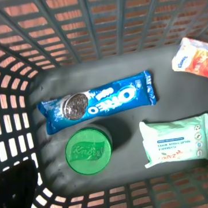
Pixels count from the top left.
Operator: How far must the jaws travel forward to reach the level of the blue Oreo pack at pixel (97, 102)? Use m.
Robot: About 0.221 m along the axis.
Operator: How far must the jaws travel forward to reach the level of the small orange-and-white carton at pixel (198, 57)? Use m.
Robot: About 0.258 m along the axis.
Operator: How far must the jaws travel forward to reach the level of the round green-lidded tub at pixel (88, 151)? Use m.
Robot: About 0.137 m along the axis.
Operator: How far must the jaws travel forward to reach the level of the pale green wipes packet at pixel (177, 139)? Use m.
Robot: About 0.200 m along the axis.
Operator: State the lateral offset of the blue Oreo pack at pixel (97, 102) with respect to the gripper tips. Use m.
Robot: From here, 0.047 m left.
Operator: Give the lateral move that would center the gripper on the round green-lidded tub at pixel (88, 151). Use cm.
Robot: Roughly 5.1 cm left.
